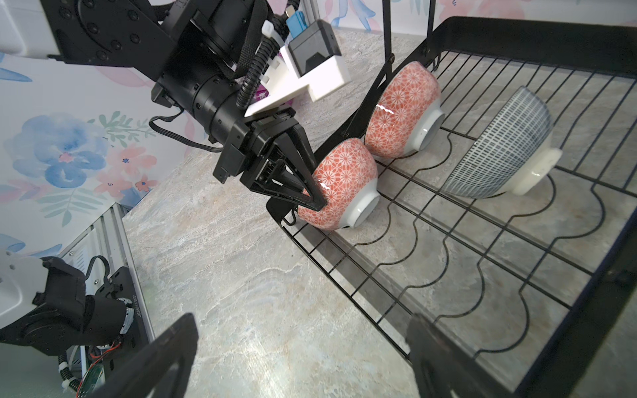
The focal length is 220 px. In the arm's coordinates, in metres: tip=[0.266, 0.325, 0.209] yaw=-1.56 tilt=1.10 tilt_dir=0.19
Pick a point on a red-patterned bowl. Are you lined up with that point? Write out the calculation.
Red-patterned bowl: at (346, 174)
Where the gripper would land if lowered vertically: (363, 350)
Error right in the image ≈ 0.016 m (as if seen from straight overhead; perspective puts the point's pixel left of the landing spot)
Error up in the image ≈ 0.141 m
Image right, in the arm's axes = (cos(yaw), sin(yaw)) = (cos(-1.56), sin(-1.56)) = (0.011, -1.000)
Image up, in the arm's axes = (-sin(yaw), cos(yaw)) = (1.000, 0.011)
Move = error right × image right + error up × image up = 0.016 × (0.011, -1.000) + 0.141 × (1.000, 0.011) = (0.141, -0.014) m
Target = tip + move = (0.266, 0.325) + (0.141, -0.014) = (0.407, 0.311) m
Length of the move = √(0.141² + (-0.014)²) = 0.142 m
Lined up (within 0.02 m)? 0.142 ≥ 0.02, so no
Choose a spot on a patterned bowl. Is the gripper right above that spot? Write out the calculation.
Patterned bowl: at (509, 159)
Where the gripper would land if lowered vertically: (363, 350)
Error right in the image ≈ 0.160 m
Error up in the image ≈ 0.131 m
Image right, in the arm's axes = (cos(yaw), sin(yaw)) = (cos(-1.56), sin(-1.56)) = (0.011, -1.000)
Image up, in the arm's axes = (-sin(yaw), cos(yaw)) = (1.000, 0.011)
Move = error right × image right + error up × image up = 0.160 × (0.011, -1.000) + 0.131 × (1.000, 0.011) = (0.133, -0.159) m
Target = tip + move = (0.266, 0.325) + (0.133, -0.159) = (0.399, 0.166) m
Length of the move = √(0.133² + (-0.159)²) = 0.207 m
Lined up (within 0.02 m)? 0.207 ≥ 0.02, so no
